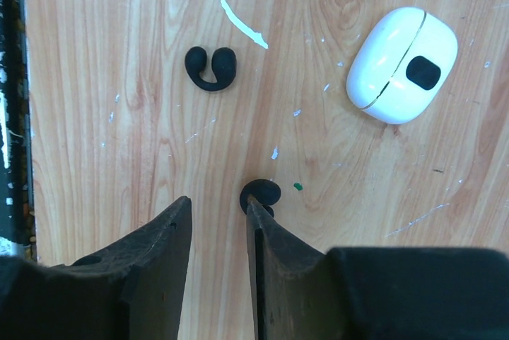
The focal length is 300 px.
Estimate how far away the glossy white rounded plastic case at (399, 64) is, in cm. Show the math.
Physical size ≈ 4.4 cm
Edges: (363, 42), (440, 88)
Size in the image = √((440 - 363)² + (88 - 42)²) = 90 px
Distance = focal length · physical size / size in the image = 300 · 4.4 / 90 = 14.7 cm
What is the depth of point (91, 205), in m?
0.179
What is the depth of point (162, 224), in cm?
10.9
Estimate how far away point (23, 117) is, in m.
0.166
